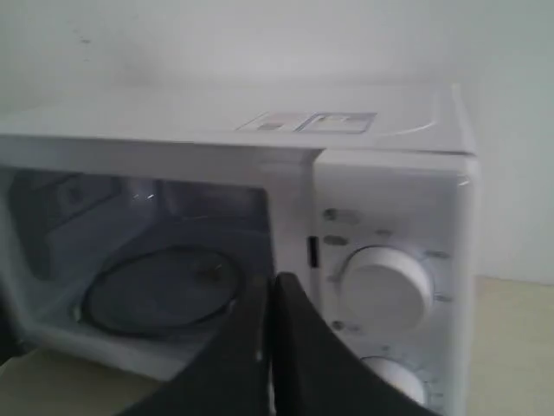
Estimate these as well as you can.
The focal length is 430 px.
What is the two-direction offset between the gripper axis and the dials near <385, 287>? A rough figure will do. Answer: 0.06 m right and 0.05 m down
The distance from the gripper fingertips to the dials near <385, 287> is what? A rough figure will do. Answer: Around 0.12 m
